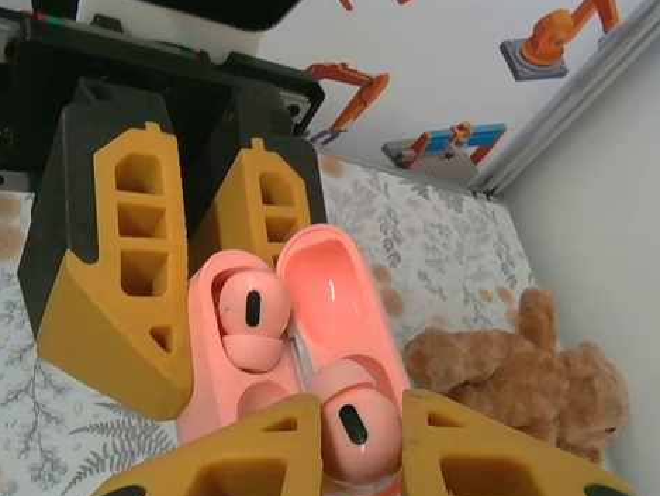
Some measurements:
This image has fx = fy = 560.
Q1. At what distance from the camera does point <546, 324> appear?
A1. 59.5 cm.

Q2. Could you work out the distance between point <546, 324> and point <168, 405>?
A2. 54.7 cm.

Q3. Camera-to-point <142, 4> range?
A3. 14.8 cm.

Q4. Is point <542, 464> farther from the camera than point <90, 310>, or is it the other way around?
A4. Point <90, 310>.

